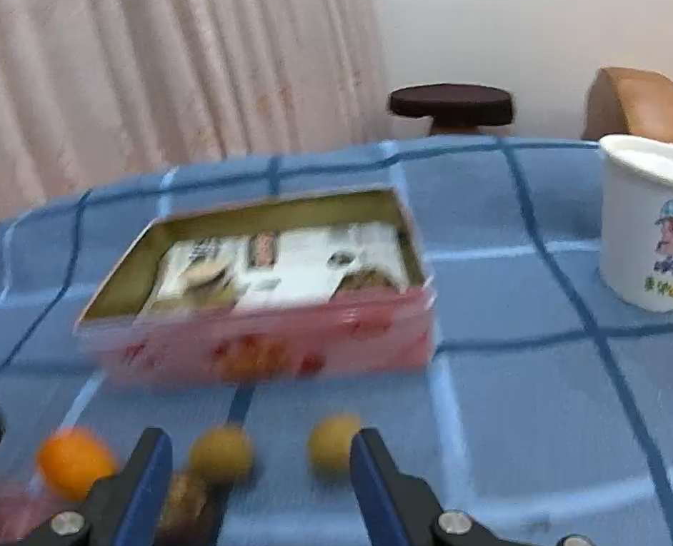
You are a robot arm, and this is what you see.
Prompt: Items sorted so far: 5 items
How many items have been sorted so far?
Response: 5 items

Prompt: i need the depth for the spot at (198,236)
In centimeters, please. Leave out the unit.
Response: 35.3

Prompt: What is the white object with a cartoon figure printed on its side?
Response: It is a cup.

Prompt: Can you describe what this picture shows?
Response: A gripper is held over a table with a checked cloth, where an open box with packets in it sits near some small round items and a cup.

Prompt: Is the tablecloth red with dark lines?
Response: No, the tablecloth is blue.

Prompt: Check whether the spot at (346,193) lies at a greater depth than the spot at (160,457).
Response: Yes

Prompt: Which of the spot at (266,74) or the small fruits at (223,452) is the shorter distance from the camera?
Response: small fruits at (223,452)

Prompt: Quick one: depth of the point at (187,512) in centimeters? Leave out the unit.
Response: 14.4

